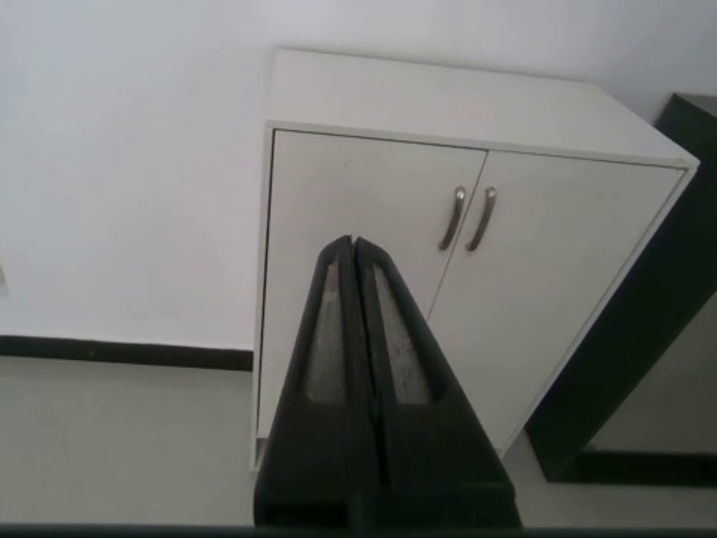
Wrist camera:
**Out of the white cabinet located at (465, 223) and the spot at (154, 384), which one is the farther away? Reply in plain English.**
It's the spot at (154, 384).

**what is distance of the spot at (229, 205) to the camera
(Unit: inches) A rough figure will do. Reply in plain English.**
Maybe 32 inches.

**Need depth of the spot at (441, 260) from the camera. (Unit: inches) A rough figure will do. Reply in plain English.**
Roughly 24 inches from the viewpoint.

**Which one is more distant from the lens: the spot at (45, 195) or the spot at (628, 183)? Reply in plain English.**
It's the spot at (45, 195).

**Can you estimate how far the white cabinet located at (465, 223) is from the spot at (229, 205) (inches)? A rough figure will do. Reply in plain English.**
It comes to 17 inches.

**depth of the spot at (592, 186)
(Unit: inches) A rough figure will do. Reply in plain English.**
Somewhere near 22 inches.

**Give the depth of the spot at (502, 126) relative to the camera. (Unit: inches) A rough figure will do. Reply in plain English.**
That's 22 inches.

